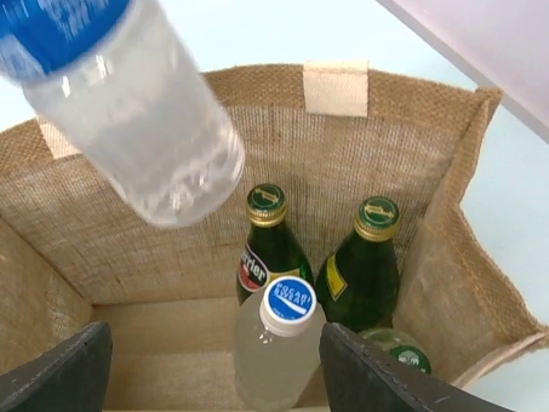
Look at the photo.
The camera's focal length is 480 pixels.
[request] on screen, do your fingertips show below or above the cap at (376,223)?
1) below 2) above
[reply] 1)
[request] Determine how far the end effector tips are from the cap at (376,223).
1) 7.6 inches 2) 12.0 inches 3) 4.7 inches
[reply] 1)
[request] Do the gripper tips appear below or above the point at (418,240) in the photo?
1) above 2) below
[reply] 2)
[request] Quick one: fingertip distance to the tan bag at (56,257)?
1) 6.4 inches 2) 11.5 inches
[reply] 2)
